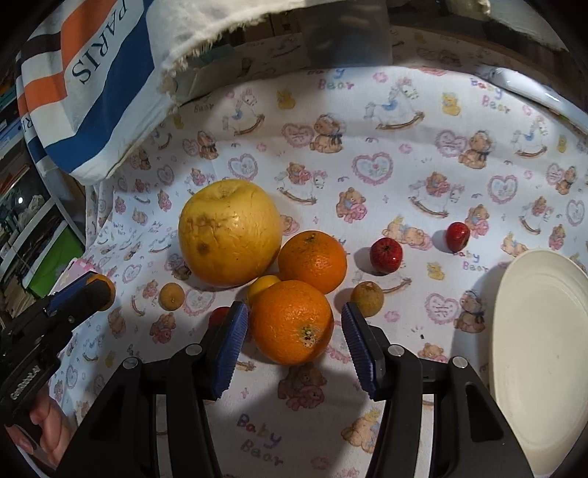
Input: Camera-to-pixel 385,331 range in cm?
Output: About 13.6cm
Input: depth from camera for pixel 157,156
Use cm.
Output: About 24.4cm
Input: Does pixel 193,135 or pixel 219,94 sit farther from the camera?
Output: Pixel 193,135
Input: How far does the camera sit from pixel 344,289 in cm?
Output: About 16.6cm
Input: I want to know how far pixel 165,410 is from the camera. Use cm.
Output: About 11.4cm
